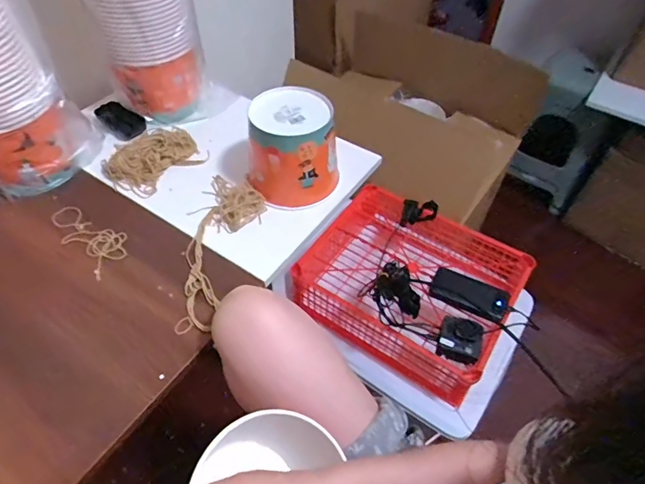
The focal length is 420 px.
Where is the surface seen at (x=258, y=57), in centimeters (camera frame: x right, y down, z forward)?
(-19.8, -56.8, 130.6)

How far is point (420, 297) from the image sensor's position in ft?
3.102

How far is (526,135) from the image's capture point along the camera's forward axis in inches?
76.51

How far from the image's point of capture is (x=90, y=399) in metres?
0.514

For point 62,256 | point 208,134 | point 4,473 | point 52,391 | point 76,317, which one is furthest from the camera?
point 208,134

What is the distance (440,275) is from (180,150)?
2.032 ft

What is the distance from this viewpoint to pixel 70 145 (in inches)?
28.13

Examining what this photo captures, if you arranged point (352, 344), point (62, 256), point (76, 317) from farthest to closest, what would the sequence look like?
point (352, 344) → point (62, 256) → point (76, 317)

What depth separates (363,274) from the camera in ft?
3.257

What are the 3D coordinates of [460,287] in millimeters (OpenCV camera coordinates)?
(314, 105, 961)

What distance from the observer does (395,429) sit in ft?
1.729

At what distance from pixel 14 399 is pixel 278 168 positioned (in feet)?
1.499

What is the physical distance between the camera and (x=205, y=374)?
533 mm

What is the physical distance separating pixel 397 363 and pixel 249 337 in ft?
1.947

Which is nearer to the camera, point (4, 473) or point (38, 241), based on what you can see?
point (4, 473)

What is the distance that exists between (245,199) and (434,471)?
1.541 feet

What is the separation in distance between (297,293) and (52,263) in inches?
21.15

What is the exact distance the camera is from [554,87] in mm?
1432

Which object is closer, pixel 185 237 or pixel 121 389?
pixel 121 389

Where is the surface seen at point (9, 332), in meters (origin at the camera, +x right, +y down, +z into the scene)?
(-0.419, 0.121, 0.567)

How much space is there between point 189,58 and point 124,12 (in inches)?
5.64

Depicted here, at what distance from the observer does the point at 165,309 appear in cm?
58.5

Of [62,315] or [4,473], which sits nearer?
[4,473]
